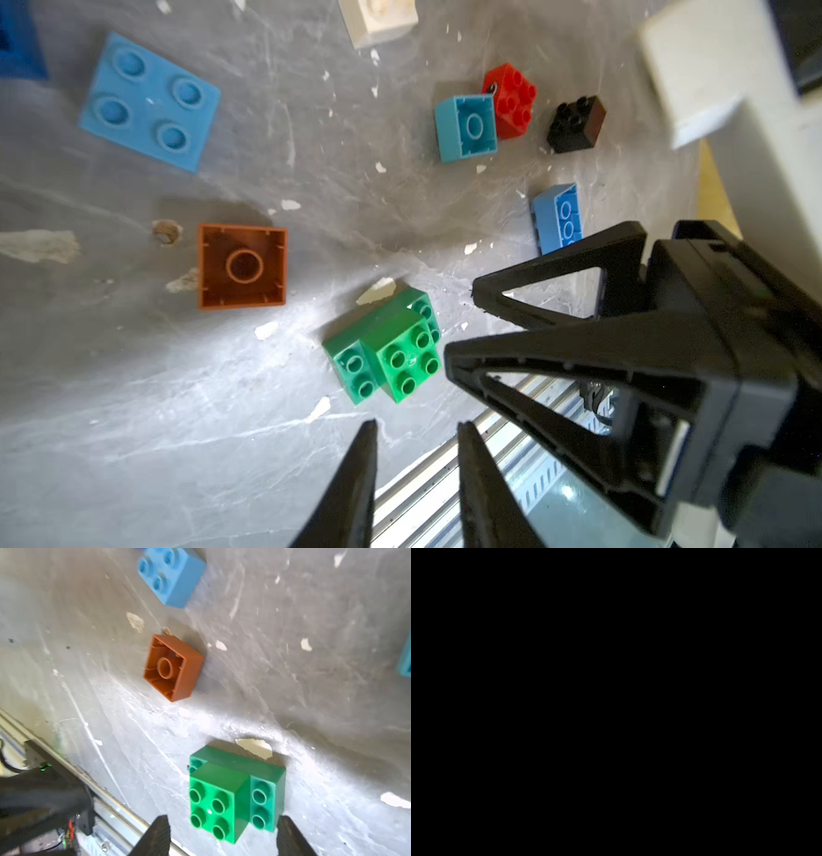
To bring the fingertips to the brown brick located at (172, 669), the gripper must move 3.1 cm left, 4.2 cm up and 7.6 cm forward.
